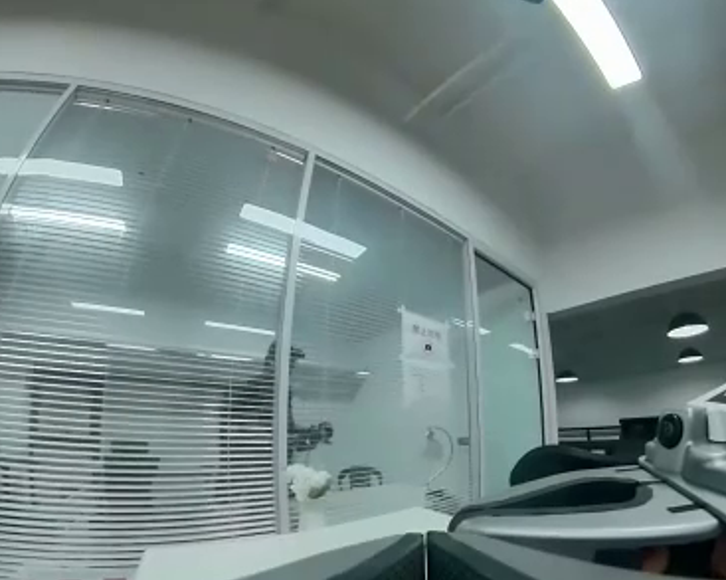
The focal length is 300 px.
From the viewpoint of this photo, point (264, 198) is 1.21 m away.
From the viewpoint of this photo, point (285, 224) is 1.22 m away.
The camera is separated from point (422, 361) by 1.35 m.
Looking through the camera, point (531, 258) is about 2.36 m away.
